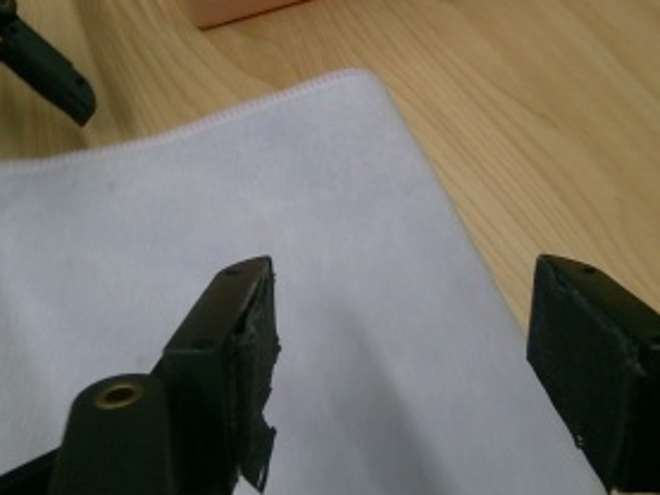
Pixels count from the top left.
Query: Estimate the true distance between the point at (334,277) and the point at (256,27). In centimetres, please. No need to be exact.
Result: Roughly 15 centimetres.
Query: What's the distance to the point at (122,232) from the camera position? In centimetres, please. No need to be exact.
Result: Maybe 21 centimetres.
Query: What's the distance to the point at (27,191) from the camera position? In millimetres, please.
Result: Looks like 221 millimetres.
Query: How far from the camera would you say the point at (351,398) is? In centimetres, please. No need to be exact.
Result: It's about 18 centimetres away.
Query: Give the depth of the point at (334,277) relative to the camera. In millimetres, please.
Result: Roughly 199 millimetres.
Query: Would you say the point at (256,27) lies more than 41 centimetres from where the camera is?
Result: No.
